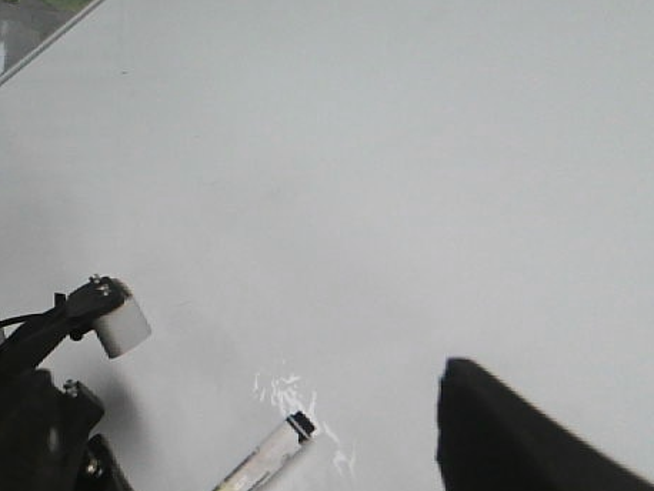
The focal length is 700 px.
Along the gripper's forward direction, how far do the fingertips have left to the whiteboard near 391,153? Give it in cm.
About 35.2 cm along the axis.

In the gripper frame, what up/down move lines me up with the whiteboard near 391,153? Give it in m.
The gripper should go 0.049 m down.

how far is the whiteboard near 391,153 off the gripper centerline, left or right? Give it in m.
Best guess: 0.096 m to the right.

